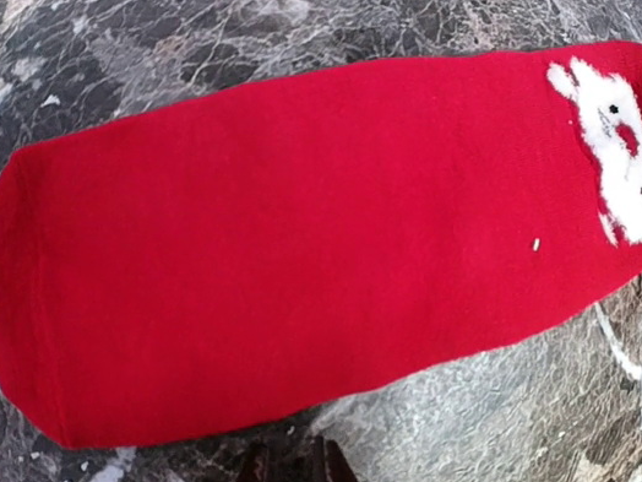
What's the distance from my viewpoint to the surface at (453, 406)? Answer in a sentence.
Along the camera's viewing axis, the surface at (453, 406) is 10.4 centimetres out.
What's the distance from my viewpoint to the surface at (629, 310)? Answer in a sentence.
Along the camera's viewing axis, the surface at (629, 310) is 11.7 centimetres out.
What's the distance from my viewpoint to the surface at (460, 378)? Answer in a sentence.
Along the camera's viewing axis, the surface at (460, 378) is 10.5 centimetres out.
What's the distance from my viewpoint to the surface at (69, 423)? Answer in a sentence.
Along the camera's viewing axis, the surface at (69, 423) is 8.2 centimetres out.
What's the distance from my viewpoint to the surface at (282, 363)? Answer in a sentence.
Along the camera's viewing axis, the surface at (282, 363) is 9.2 centimetres out.
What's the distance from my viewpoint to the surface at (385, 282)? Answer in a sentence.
Along the camera's viewing axis, the surface at (385, 282) is 9.7 centimetres out.
